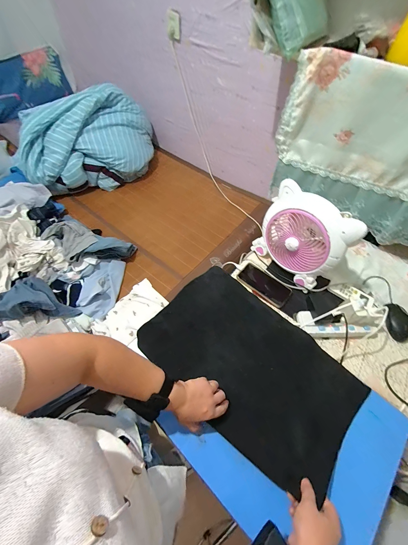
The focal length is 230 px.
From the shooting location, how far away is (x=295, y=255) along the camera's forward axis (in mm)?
642

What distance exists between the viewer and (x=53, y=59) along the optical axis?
1479 mm

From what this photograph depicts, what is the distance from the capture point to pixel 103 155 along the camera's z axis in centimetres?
120.9

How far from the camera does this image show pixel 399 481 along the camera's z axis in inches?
28.75

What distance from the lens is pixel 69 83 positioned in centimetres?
175.9

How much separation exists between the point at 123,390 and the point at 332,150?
79.4cm

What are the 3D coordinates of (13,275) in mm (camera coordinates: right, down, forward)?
(-774, 10, 922)

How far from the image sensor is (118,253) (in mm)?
1061

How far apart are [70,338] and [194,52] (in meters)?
1.29

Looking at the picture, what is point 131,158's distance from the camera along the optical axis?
1.30m

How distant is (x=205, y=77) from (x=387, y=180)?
3.099 ft

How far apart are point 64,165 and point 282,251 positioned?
1174mm

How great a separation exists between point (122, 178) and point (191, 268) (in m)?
0.74

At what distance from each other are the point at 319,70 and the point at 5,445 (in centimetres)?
84.8

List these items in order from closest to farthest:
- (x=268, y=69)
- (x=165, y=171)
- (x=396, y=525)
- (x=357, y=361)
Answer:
(x=357, y=361), (x=396, y=525), (x=268, y=69), (x=165, y=171)

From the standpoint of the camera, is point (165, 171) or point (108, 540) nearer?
point (108, 540)

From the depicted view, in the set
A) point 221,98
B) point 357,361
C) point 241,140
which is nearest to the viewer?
point 357,361

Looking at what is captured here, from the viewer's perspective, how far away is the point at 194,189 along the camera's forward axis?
4.560 feet

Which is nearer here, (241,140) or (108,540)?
(108,540)

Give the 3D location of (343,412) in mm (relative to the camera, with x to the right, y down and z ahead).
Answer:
(318, 317, 516)

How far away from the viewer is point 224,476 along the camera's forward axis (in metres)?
0.44

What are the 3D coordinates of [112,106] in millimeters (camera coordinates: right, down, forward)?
(-493, -888, 1219)

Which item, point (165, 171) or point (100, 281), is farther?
point (165, 171)
